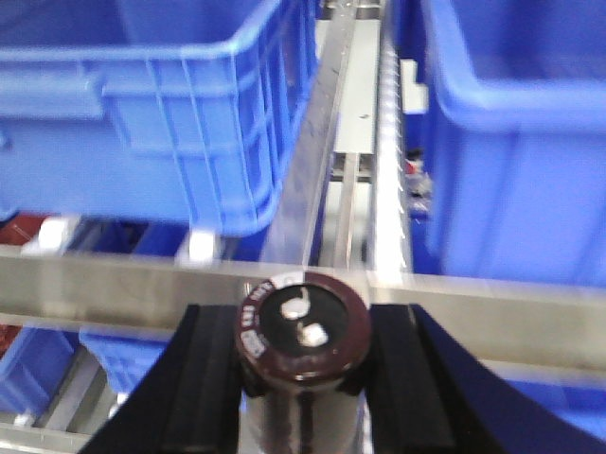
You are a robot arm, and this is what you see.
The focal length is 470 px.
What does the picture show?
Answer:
It shows a dark, shiny round-topped object between gripper fingers, in front of blue bins and a metal frame.
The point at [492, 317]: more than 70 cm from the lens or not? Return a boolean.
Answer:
false
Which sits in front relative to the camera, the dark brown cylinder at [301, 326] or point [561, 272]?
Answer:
the dark brown cylinder at [301, 326]
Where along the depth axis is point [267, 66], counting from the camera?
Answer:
~35.5 cm
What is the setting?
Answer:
It is a work area with a silver metal frame and blue bins.
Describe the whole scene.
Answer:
Dark gripper fingers at the bottom are around a shiny, dark brown round-topped object. Beyond it, blue bins sit on the left and right among silver metal bars. Parts of the background are blurry.
